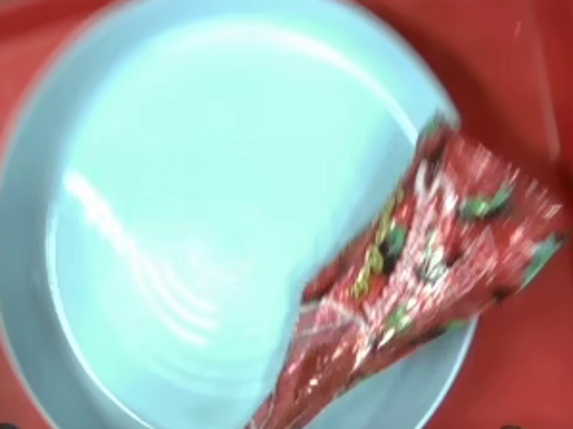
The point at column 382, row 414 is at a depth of 0.202 m.
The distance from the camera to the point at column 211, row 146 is 0.230 m.
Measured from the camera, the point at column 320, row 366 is 0.200 m away.
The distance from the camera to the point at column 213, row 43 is 0.221 m.
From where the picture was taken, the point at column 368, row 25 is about 0.196 m away.
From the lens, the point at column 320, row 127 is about 0.215 m away.
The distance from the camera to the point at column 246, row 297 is 0.224 m.
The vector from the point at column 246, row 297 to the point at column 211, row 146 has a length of 0.057 m.
